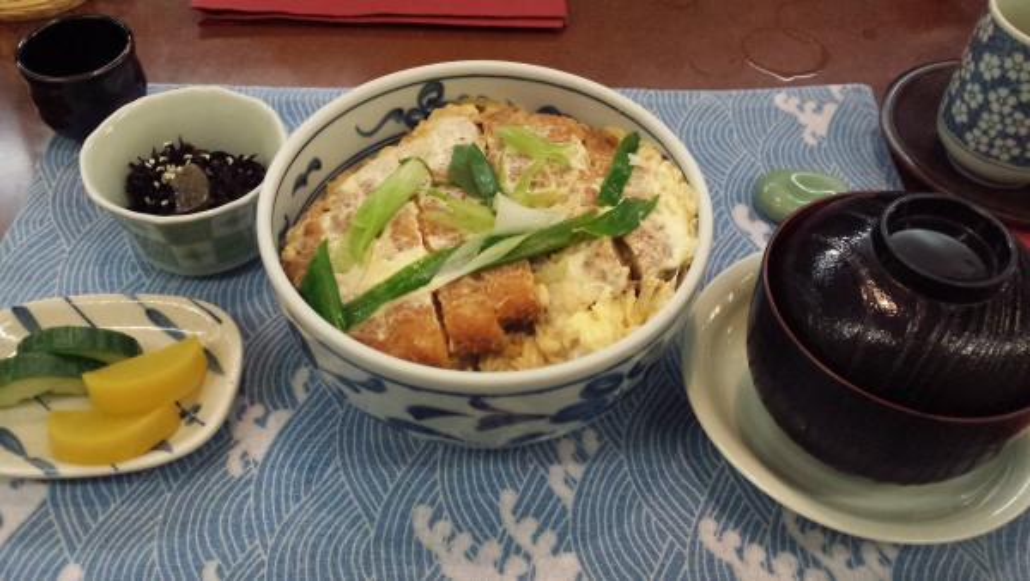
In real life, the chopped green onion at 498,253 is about 0.111 m long.
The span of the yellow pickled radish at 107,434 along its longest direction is 0.043 m.
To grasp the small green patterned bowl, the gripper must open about 0.077 m.
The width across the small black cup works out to 0.050 m.
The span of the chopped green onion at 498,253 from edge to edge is 0.010 m.
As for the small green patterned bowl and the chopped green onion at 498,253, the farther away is the small green patterned bowl.
